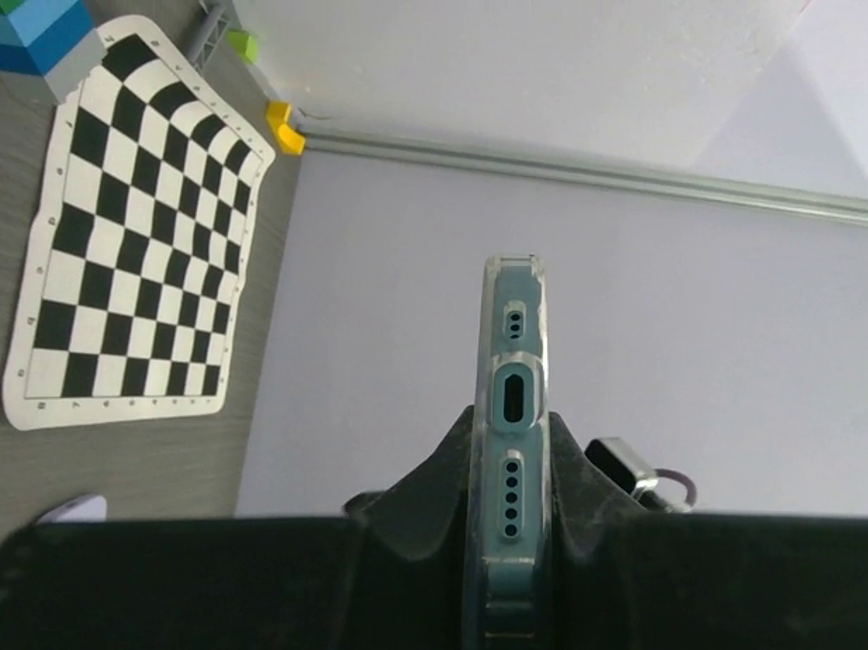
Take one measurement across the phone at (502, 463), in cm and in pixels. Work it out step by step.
Real size: about 1.1 cm
Opposite edges: (471, 463), (549, 464)
Size in pixels = sqrt((549 - 471)^2 + (464 - 463)^2) = 78 px
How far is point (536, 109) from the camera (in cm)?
78.6
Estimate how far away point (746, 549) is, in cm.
3.3
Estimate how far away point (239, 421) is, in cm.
81.6
